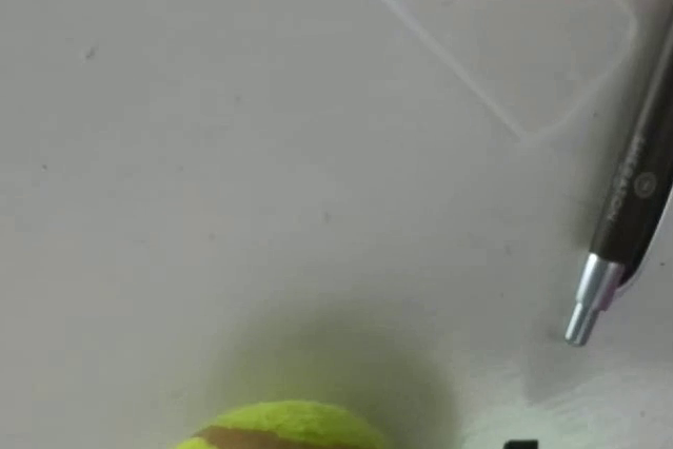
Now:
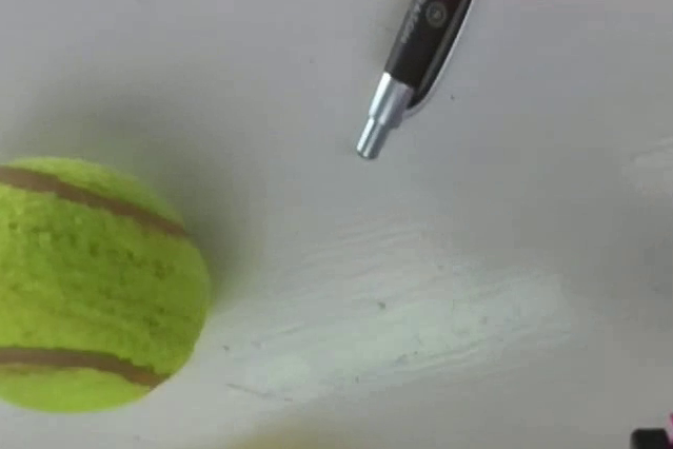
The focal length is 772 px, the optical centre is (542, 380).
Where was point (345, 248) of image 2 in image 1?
[558, 438]
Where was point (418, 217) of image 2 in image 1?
[636, 395]
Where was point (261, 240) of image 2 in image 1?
[467, 443]
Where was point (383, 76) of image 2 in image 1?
[589, 257]
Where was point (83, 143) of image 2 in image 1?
[281, 372]
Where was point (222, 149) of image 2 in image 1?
[421, 356]
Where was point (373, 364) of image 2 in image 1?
out of view
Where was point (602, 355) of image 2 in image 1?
out of view
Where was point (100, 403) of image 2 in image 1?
out of view
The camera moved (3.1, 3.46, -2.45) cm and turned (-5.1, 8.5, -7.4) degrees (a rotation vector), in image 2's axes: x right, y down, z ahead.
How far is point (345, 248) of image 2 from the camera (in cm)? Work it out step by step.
Match in image 1: (558, 438)
Lens distortion: small
Corrected for the turn = (558, 438) rotated by (5.1, -8.5, 7.4) degrees = (440, 364)
Shift in y = 364 - 248 = 116 px
Pixels from centre = 364 - 380 = -16 px
Depth = (focal length * move down - pixels from centre * move ahead) / shift = (772 * 3.46 - (-16) * (-2.45)) / 116 = (2671.12 - 39.2) / 116 = 2631.92 / 116 = 22.7 cm
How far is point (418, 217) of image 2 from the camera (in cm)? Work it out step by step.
Match in image 1: (636, 395)
Lens distortion: small
Corrected for the turn = (636, 395) rotated by (5.1, -8.5, 7.4) degrees = (523, 331)
Shift in y = 331 - 217 = 114 px
Pixels from centre = 331 - 380 = -49 px
Depth = (focal length * move down - pixels from centre * move ahead) / shift = (772 * 3.46 - (-49) * (-2.45)) / 114 = (2671.12 - 120.05) / 114 = 2551.07 / 114 = 22.4 cm
